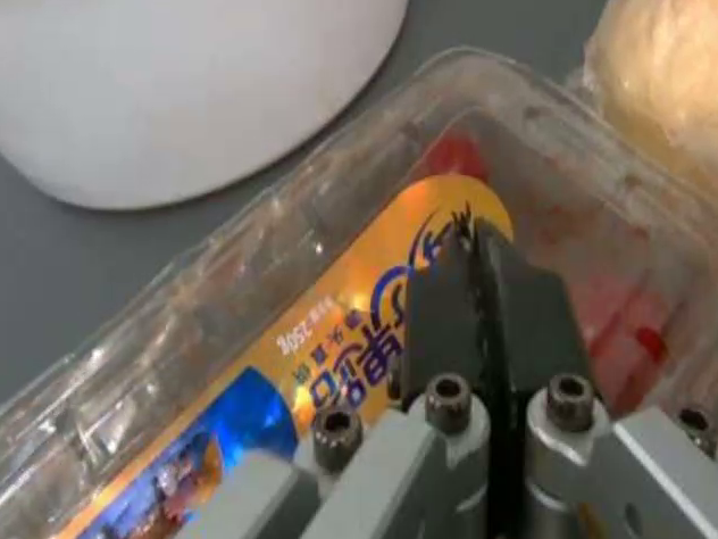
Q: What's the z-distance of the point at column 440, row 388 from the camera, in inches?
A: Close to 3.7 in.
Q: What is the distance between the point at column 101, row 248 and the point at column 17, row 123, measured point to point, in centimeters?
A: Roughly 3.9 cm in a straight line.
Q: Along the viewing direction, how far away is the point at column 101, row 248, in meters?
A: 0.210 m, roughly.
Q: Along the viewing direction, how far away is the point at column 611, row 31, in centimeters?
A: The depth is 16.1 cm.
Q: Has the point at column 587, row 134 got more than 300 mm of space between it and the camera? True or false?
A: false
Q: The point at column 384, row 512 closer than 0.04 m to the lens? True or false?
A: false
